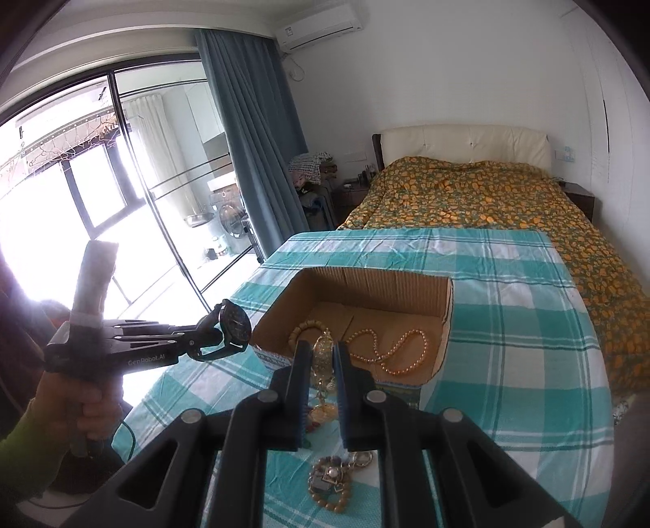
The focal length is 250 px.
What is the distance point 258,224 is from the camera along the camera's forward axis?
1925mm

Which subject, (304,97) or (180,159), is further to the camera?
(180,159)

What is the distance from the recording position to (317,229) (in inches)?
95.60

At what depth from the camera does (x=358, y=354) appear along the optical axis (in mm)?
400

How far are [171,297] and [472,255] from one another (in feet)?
9.46

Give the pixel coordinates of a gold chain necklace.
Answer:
(323,357)

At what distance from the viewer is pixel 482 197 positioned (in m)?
1.42

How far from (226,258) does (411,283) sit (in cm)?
282.2

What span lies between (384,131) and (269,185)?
121.7cm

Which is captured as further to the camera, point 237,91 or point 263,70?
point 263,70

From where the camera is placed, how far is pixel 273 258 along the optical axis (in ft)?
2.66

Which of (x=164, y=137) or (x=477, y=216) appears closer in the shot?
(x=477, y=216)

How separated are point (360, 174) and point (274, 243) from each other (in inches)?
47.96

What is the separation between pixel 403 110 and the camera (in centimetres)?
184.5

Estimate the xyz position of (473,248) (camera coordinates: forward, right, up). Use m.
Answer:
(0.550, 0.393, 0.084)

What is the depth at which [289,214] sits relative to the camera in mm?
2046

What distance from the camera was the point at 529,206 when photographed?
117.3 cm

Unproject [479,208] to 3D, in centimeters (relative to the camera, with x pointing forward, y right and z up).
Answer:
(132.3, 102.9, 46.8)
